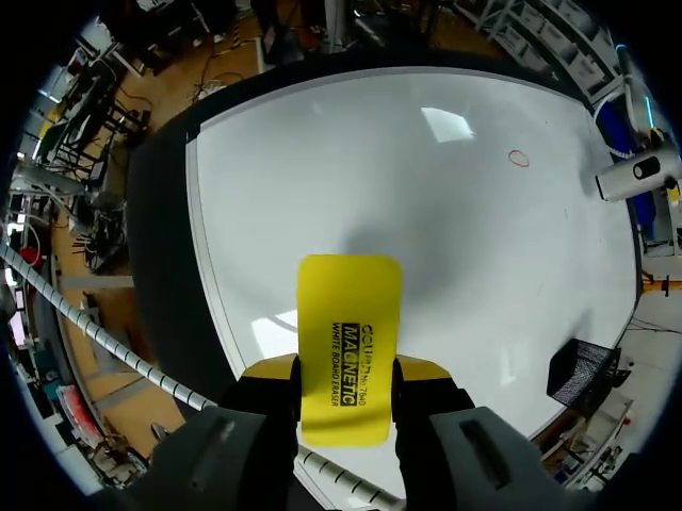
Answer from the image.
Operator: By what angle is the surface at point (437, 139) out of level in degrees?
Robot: 0°
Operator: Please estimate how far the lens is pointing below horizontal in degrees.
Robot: 86°
